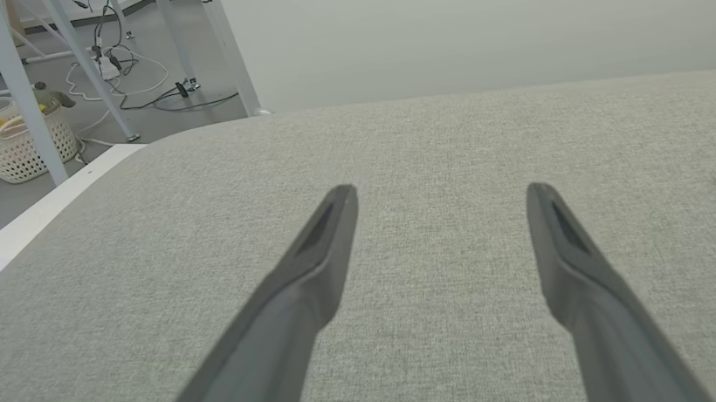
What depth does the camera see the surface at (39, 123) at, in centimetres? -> It's about 98.6cm away.
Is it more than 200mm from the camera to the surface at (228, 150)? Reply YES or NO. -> YES
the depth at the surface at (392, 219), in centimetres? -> Approximately 26.3cm.
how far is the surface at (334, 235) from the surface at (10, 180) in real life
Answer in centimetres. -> Somewhere around 147.2cm.
